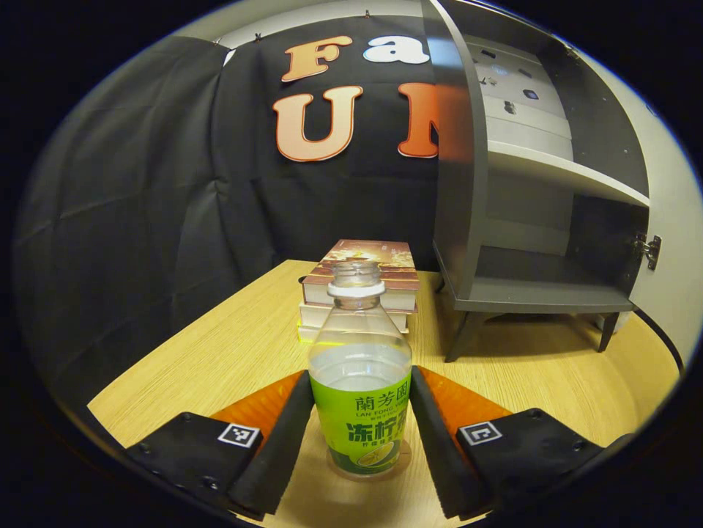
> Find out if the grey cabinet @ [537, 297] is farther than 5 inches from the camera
Yep
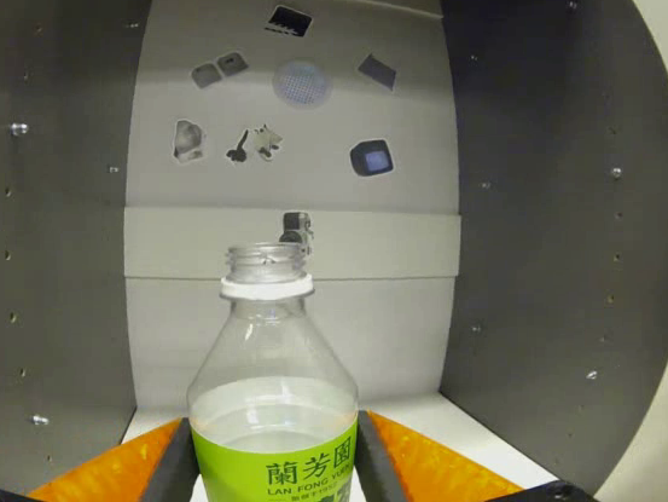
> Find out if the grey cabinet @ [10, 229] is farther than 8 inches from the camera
Nope
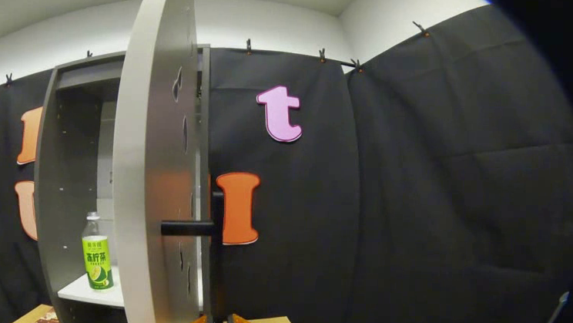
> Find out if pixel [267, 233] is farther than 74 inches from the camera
Nope
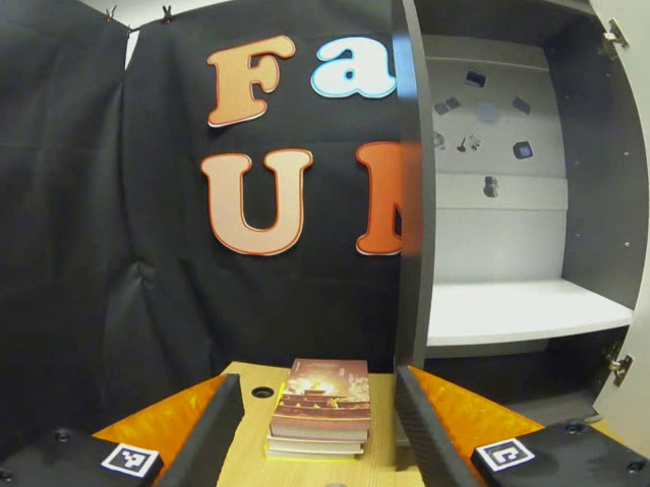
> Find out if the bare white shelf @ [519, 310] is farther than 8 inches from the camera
Yep
